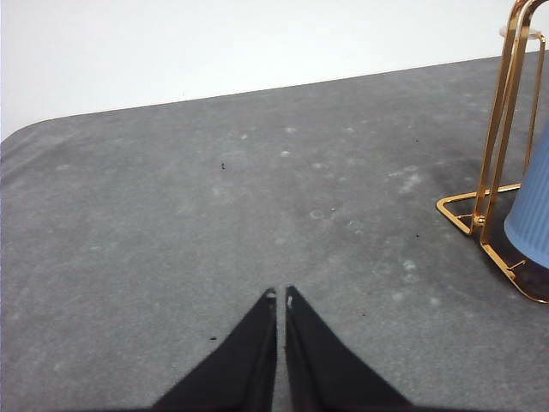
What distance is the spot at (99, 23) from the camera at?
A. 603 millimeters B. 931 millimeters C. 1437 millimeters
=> A
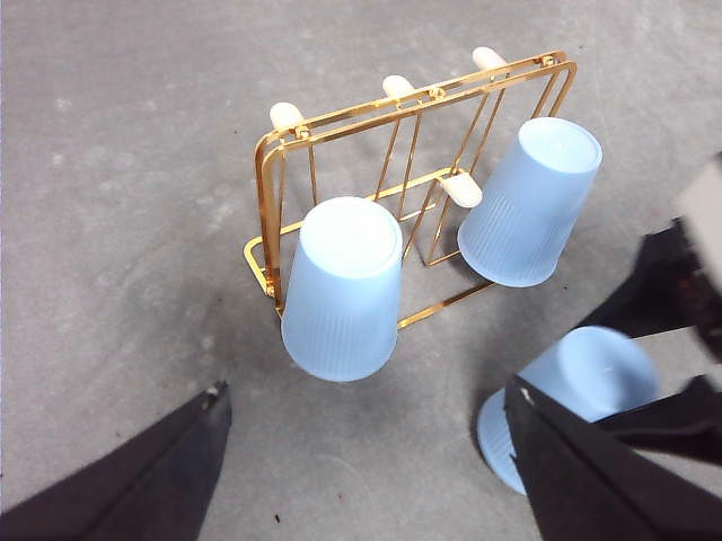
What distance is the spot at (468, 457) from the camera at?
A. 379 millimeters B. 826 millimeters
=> A
